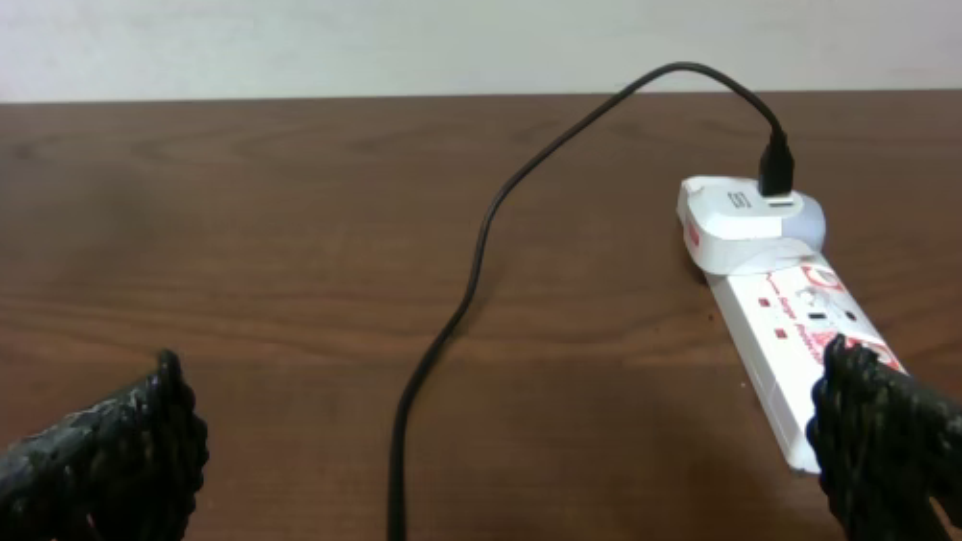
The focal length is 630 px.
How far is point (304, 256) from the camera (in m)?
0.40
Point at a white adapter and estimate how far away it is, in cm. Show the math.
Pixel: (753, 235)
Endpoints: (732, 334), (842, 283)
Size in pixels = √((842 - 732)² + (334 - 283)²) = 121 px
Real size ≈ 6.3 cm
Distance from the camera = focal length · real size / size in pixels = 630 · 6.3 / 121 = 32.8 cm
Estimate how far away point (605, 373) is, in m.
0.31
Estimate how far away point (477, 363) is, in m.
0.32
